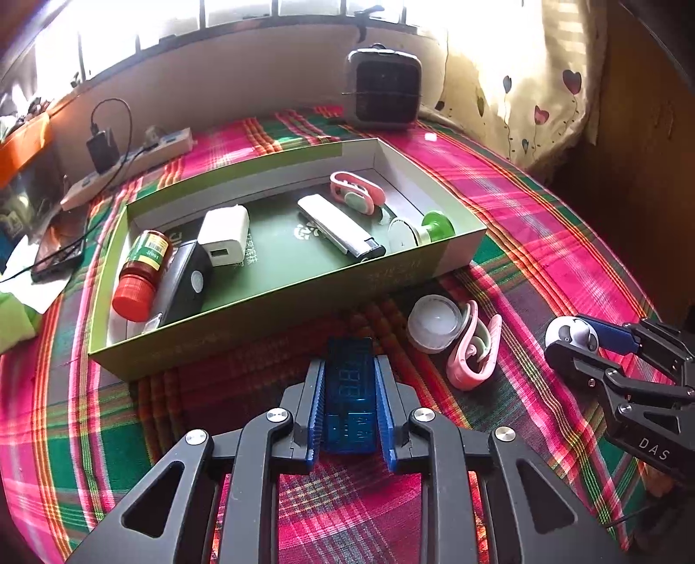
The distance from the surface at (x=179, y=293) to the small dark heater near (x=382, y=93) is 36 centimeters.
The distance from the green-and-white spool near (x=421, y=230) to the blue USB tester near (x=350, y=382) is 10 centimeters.
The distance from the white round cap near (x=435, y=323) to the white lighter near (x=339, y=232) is 9 centimeters.
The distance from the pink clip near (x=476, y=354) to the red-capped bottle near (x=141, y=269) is 19 centimeters.
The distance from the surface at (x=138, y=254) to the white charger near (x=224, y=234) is 6 centimeters.
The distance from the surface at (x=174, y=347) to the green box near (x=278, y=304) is 6 centimeters.
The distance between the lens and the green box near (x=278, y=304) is 12 centimeters.
